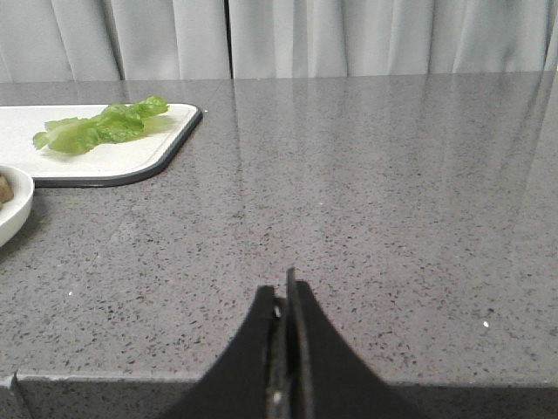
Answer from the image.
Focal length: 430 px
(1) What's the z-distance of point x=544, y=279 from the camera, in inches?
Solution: 9.7 in
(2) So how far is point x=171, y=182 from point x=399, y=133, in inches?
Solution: 9.9 in
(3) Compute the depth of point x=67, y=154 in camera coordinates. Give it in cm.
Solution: 42.8 cm
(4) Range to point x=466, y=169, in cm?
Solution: 38.1 cm
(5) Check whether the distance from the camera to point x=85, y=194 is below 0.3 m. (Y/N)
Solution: N
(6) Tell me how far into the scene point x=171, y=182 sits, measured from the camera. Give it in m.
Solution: 0.377 m
